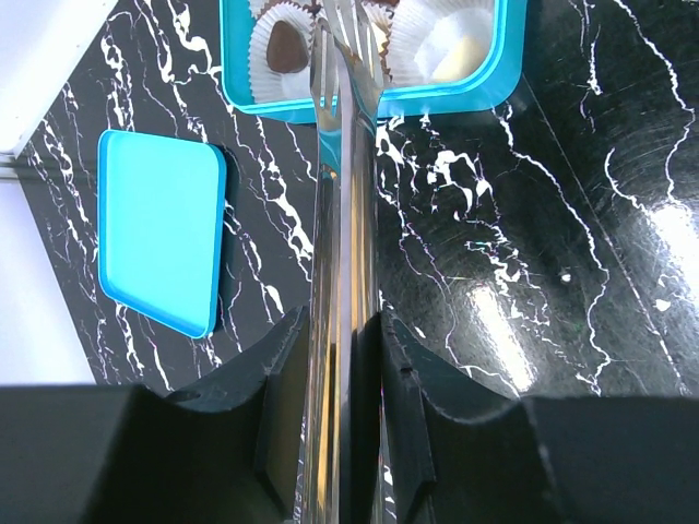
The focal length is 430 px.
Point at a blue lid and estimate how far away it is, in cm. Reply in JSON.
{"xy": [161, 185], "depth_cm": 42.3}
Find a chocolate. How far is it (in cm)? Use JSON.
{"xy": [287, 54], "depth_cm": 30.3}
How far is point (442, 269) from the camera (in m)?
0.288
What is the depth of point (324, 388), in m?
0.124
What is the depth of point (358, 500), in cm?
11.2
